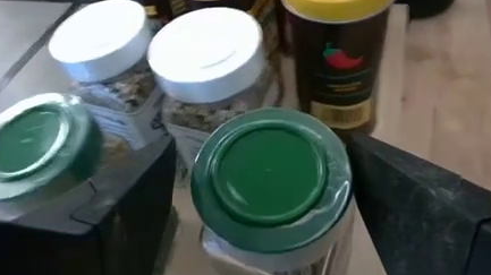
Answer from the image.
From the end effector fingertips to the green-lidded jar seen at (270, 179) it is 17 millimetres.
